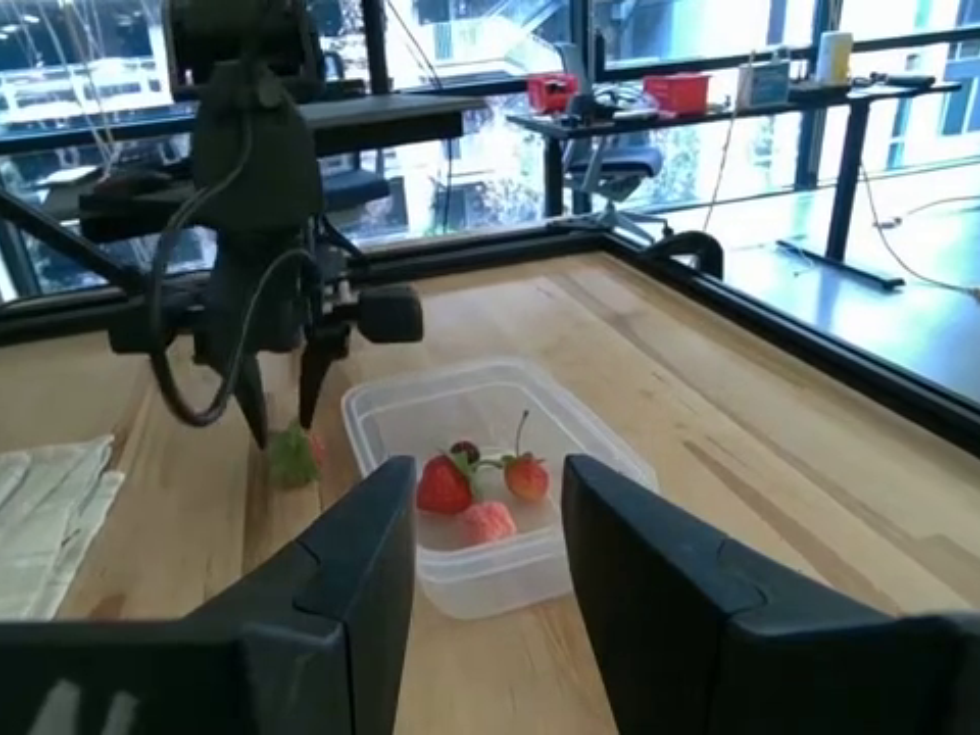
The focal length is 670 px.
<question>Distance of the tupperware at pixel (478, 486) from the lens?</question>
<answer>Approximately 15.6 in.</answer>
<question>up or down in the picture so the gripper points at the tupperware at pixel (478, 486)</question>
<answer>Down.</answer>
